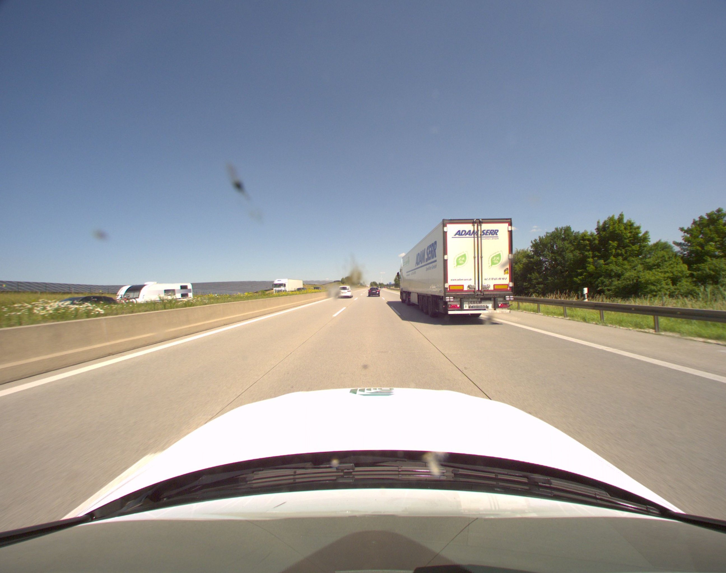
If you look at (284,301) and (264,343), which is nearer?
(264,343)

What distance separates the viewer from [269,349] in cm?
666

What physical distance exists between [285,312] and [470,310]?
1081 centimetres

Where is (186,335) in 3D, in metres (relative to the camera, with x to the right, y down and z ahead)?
(-6.00, 1.65, 8.98)

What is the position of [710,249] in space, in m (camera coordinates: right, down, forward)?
(30.92, -3.14, 24.51)

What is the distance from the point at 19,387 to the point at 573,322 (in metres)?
14.8

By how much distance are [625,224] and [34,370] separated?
164 ft

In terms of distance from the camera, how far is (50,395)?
394 centimetres

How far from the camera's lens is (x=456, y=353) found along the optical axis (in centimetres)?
596

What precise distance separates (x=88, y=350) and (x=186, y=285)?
1006 inches

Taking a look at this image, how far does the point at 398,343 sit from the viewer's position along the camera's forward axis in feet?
23.5

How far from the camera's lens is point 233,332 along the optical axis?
30.9 feet

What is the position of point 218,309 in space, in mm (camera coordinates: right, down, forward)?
(-6208, 1019, 11244)

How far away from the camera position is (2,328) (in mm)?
4776

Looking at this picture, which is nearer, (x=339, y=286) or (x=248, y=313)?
(x=248, y=313)

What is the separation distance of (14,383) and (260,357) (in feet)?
12.7

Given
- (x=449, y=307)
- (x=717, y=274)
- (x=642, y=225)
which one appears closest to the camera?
(x=449, y=307)

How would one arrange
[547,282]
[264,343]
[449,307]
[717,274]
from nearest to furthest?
[264,343], [449,307], [717,274], [547,282]

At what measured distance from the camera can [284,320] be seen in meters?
12.8

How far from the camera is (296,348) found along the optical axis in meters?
6.73

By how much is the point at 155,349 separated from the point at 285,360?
3946 millimetres

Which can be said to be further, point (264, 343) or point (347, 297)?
point (347, 297)

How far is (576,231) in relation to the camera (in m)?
41.3
